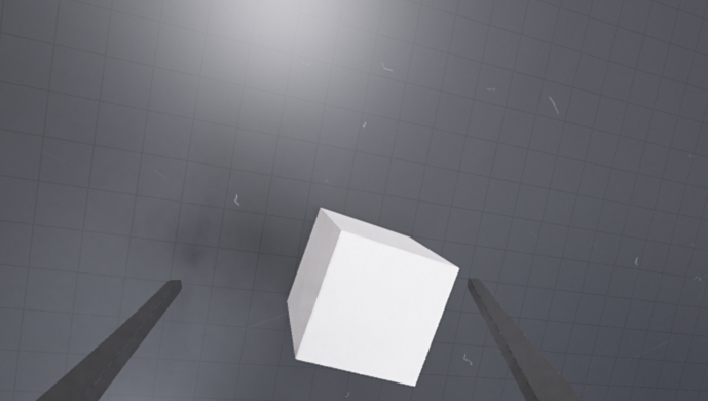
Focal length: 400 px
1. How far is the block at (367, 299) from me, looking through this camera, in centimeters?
13 cm.
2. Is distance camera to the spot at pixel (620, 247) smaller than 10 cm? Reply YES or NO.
NO.
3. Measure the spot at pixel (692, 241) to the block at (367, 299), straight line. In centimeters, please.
20 cm.
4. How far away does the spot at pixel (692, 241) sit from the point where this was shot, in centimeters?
21 cm.
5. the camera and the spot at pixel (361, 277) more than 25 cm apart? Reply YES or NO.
NO.
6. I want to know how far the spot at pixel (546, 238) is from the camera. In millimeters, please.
194 mm.
